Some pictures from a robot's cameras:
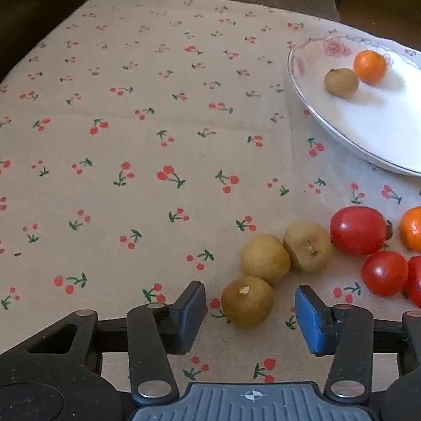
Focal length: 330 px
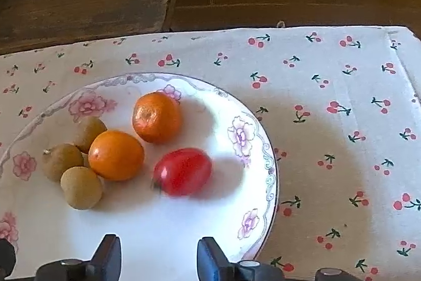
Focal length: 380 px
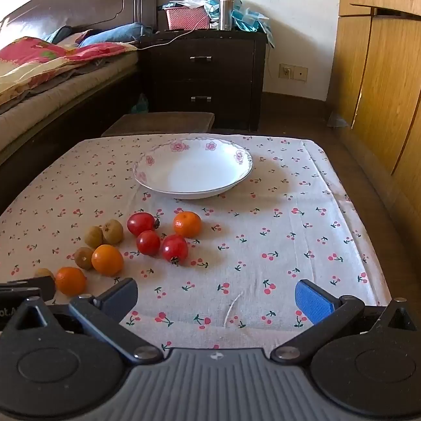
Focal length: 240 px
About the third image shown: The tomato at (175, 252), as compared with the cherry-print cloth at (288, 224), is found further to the left in the image.
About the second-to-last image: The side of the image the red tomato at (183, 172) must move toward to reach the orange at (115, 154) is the left.
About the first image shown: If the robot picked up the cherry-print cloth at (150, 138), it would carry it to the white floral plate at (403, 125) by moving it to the right in the frame.
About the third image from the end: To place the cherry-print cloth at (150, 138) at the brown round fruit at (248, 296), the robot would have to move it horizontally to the right in the image.
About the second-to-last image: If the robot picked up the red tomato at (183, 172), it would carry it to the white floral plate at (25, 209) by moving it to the left in the frame.
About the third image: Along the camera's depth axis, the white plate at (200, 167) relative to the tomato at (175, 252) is farther.
